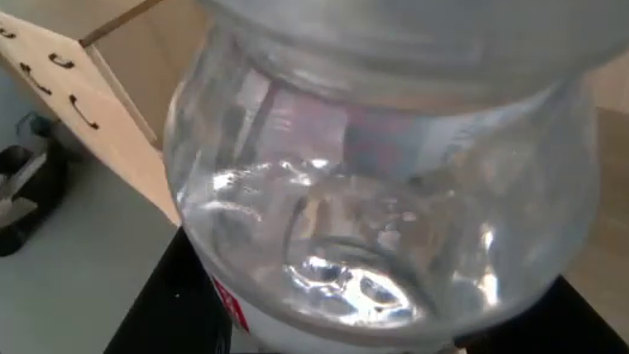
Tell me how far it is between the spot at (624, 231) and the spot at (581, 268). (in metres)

Looks like 0.074 m.

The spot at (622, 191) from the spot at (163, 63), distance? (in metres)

Roughly 0.807 m.

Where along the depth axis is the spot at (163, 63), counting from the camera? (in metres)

Around 0.793 m.

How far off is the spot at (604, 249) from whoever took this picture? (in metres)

0.455 m.

